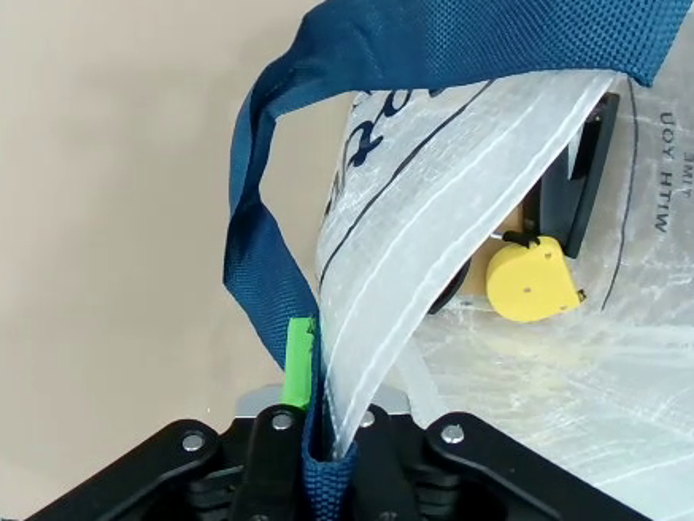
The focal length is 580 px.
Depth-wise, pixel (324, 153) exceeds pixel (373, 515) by 282 mm.
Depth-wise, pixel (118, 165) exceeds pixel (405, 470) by 246 mm.
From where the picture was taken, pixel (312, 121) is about 367 mm away.
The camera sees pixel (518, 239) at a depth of 368 mm.
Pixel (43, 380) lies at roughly 375 mm from the camera.
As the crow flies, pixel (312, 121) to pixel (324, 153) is 22 mm.
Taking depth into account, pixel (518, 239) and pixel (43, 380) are 349 mm apart.
